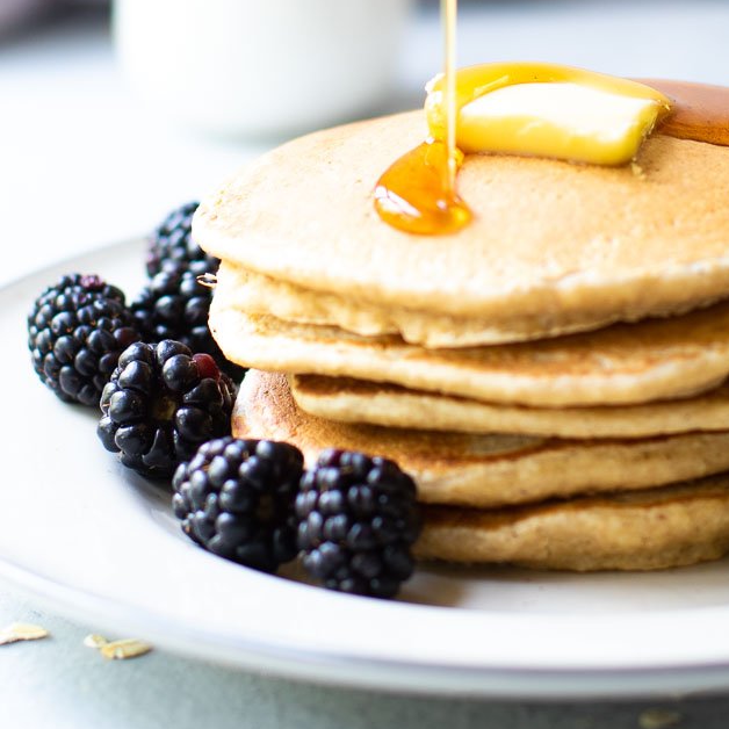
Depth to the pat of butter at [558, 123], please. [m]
About 0.467 m.

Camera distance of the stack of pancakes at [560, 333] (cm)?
About 43.2 cm.

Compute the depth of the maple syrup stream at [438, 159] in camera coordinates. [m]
About 0.470 m.

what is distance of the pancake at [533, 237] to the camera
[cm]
About 44.1 cm.

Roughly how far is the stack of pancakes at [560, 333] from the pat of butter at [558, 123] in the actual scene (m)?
About 0.046 m.

